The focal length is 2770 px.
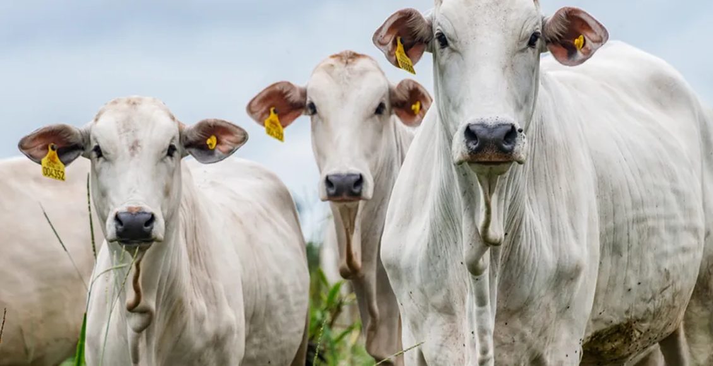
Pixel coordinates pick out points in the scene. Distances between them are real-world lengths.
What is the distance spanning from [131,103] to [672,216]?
2770mm

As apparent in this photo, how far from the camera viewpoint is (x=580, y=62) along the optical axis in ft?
36.9

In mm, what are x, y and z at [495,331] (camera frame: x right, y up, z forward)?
(558, -596, 11115)

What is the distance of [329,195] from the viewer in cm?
1690

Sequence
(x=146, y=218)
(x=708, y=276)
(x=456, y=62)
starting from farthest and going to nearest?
(x=708, y=276) → (x=146, y=218) → (x=456, y=62)

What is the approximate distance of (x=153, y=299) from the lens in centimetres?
1394

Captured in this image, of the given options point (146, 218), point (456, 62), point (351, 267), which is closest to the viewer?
point (456, 62)

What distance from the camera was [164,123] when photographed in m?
13.8

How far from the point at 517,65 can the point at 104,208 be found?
349 cm

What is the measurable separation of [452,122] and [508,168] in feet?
1.20

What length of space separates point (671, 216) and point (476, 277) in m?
2.88

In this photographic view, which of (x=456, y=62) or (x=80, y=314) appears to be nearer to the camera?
(x=456, y=62)

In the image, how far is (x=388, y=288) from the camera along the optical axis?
18.2 m

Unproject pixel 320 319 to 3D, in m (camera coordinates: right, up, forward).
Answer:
(-0.27, -1.01, 20.38)

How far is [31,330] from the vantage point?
17.6 m

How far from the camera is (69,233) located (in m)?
18.3

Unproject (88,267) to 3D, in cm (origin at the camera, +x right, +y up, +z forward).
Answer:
(-177, -56, 1829)

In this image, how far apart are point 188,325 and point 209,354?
0.26 meters

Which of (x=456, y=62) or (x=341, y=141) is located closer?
(x=456, y=62)

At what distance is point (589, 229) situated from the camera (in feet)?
38.0

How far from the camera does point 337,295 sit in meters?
21.1

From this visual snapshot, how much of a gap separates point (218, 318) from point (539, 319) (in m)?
3.88

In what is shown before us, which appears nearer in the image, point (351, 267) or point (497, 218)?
point (497, 218)
